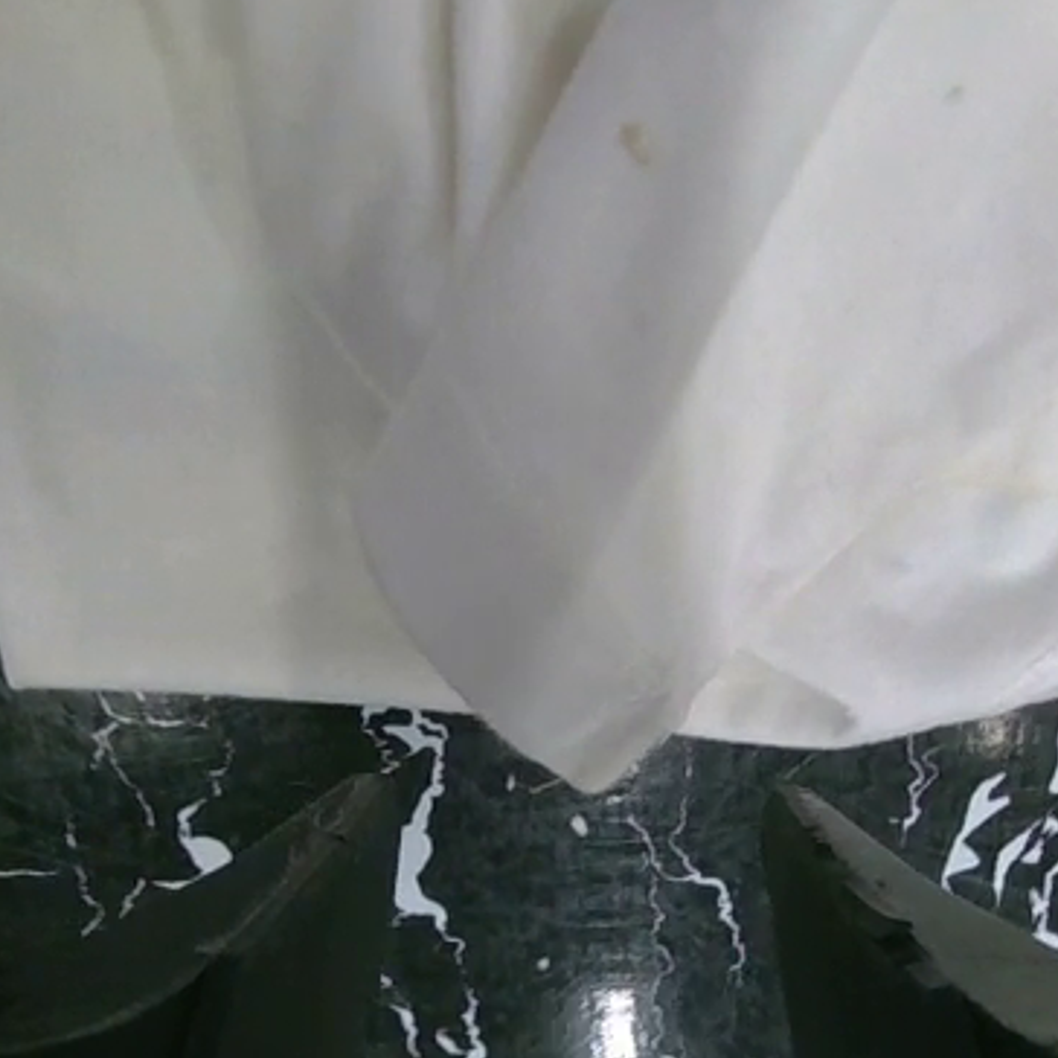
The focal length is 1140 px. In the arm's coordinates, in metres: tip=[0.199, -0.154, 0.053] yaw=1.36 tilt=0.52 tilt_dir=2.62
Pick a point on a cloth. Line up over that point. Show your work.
Cloth: pixel (606, 358)
Spot straight below the gripper: (563, 773)
Error right in the image ≈ 0.001 m
Error up in the image ≈ 0.058 m
Image right, in the arm's axes = (cos(yaw), sin(yaw)) = (cos(1.36), sin(1.36)) = (0.209, 0.978)
Image up, in the arm's axes = (-sin(yaw), cos(yaw)) = (-0.978, 0.209)
Move = error right × image right + error up × image up = 0.001 × (0.209, 0.978) + 0.058 × (-0.978, 0.209) = (-0.057, 0.013) m
Goal = tip + move = (0.199, -0.154) + (-0.057, 0.013) = (0.142, -0.141) m
Distance to move = √((-0.057)² + 0.013²) = 0.058 m
Already lined up (within 0.02 m)? 0.058 ≥ 0.02, so no
